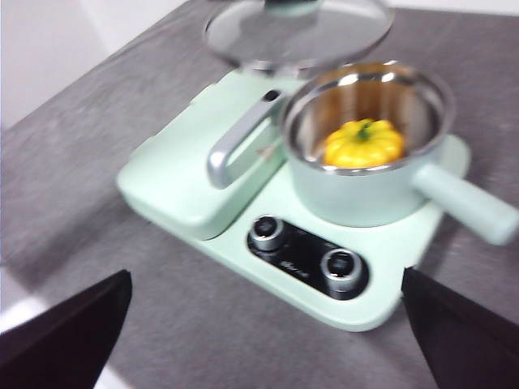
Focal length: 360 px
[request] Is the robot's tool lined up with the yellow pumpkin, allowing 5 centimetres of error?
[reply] No
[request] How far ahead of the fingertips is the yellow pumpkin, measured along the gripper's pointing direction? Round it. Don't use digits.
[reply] Twenty-five centimetres
